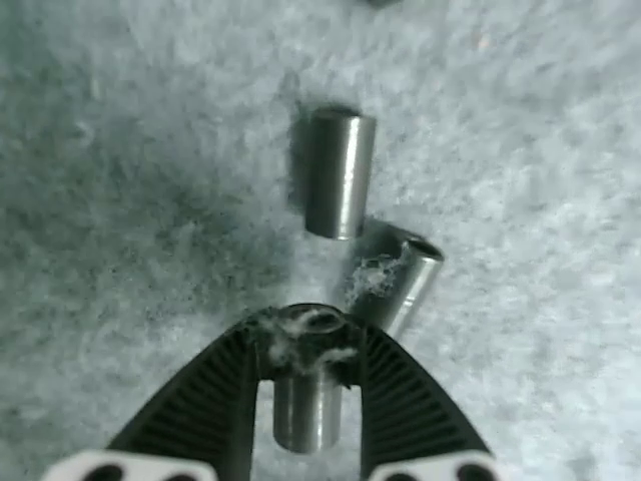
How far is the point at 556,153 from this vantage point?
132mm

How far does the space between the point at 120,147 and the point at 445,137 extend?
0.097 metres

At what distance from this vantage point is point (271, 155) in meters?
0.136

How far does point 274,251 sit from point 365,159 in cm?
4.3

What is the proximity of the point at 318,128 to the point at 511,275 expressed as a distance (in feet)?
0.248

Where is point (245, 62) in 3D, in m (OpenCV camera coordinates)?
(-0.025, -0.051, 0.129)

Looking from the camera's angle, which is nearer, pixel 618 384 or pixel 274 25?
pixel 274 25

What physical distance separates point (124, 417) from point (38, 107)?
0.109 m

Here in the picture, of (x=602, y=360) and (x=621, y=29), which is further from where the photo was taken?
(x=602, y=360)

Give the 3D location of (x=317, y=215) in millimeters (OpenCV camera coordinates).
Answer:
(-4, -7, 131)

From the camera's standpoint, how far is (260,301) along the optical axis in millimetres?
150

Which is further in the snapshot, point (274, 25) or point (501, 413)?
point (501, 413)

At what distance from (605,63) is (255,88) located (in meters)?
0.098

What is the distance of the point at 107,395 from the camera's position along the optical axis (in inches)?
6.37

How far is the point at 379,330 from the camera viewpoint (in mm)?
116

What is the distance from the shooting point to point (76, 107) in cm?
13.4

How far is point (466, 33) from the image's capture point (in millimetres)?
125

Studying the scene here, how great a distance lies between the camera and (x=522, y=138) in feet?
0.432

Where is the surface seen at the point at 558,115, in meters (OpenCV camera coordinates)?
(0.064, -0.036, 0.129)

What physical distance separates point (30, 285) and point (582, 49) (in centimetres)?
18.4

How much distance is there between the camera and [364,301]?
5.64 inches
